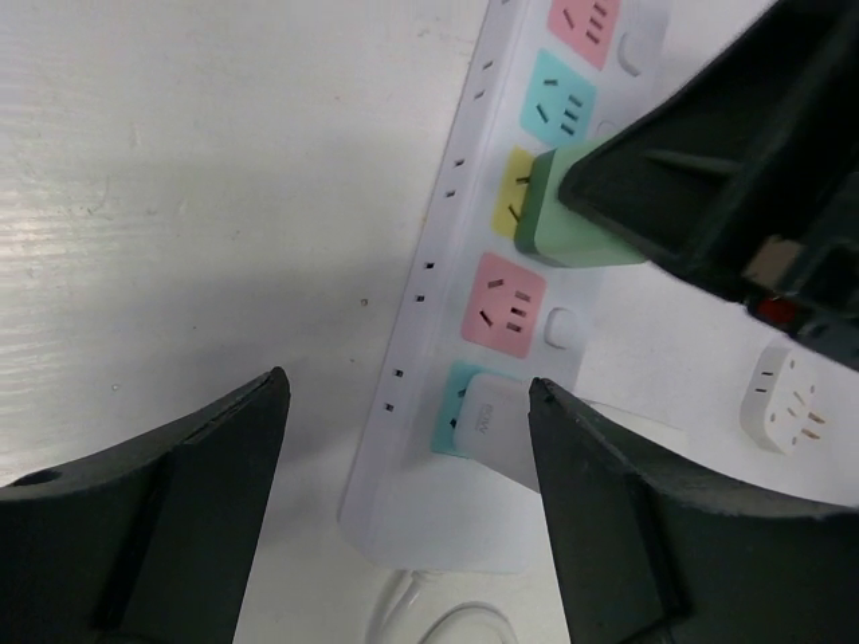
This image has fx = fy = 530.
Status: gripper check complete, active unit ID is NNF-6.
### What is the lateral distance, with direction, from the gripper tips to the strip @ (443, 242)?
right: 11 millimeters

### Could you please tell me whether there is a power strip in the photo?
Yes, there is a power strip in the photo.

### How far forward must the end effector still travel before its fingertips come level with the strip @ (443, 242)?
63 millimeters

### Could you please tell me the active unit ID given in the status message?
The active unit ID is NNF-6.

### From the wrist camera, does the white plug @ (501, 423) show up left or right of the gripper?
right

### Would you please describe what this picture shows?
A white power strip with coloured socket panels lies on a pale surface with a green plug and a white plug on it, while dark gripper parts reach into view and a small white adapter sits off to the right.

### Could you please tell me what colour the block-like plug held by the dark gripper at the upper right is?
Light green

